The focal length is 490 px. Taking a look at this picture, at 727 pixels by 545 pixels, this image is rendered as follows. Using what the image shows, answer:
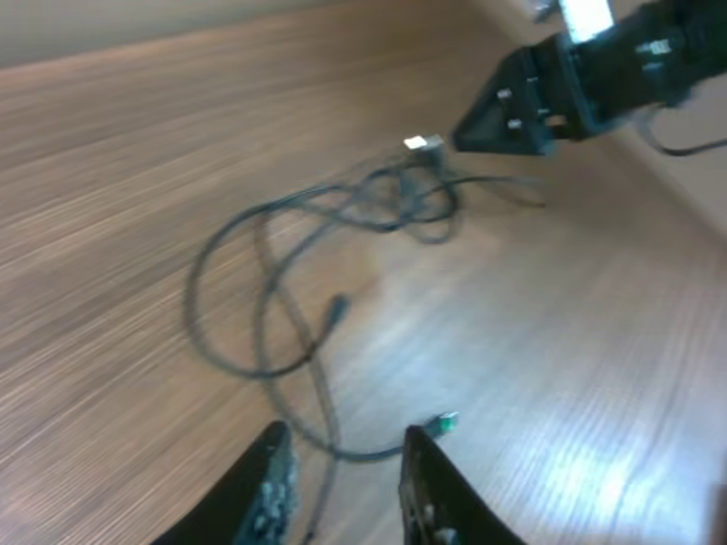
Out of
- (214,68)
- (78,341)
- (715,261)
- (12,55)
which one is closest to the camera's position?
(78,341)

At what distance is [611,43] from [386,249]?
246mm

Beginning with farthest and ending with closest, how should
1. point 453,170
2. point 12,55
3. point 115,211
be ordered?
point 453,170 → point 12,55 → point 115,211

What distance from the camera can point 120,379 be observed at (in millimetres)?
315

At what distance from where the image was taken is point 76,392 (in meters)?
0.300

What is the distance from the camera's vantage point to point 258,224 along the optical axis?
1.388 feet

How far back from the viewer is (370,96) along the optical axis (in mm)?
589

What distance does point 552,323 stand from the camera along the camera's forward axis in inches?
20.40

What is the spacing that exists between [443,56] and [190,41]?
369 mm

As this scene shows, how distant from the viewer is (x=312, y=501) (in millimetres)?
327

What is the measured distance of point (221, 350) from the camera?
0.353 m

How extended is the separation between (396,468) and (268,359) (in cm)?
12.4

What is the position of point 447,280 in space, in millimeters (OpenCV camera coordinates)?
(82, 8, 486)

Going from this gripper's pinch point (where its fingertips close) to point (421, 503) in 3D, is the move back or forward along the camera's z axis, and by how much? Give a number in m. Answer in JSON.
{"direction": "back", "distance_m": 0.025}

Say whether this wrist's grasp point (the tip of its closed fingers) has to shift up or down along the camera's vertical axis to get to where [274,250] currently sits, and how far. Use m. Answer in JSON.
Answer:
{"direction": "up", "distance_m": 0.053}

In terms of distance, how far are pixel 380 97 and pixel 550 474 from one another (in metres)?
0.445

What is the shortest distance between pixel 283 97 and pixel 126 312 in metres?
0.294

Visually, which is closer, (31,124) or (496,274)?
(31,124)

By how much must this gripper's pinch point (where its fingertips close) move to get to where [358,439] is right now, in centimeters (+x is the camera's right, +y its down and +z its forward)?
(-0.1, 9.0, 26.8)

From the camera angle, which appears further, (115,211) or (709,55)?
(115,211)

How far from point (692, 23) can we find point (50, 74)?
0.470m

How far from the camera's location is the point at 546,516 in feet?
1.304

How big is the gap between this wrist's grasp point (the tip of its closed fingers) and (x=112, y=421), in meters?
0.263

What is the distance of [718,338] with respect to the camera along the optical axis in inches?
25.17

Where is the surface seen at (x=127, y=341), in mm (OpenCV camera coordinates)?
(-160, 47, 329)

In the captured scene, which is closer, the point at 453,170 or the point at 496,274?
the point at 496,274

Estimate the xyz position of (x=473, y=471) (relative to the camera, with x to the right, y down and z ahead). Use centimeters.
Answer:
(8.7, 15.8, 39.0)
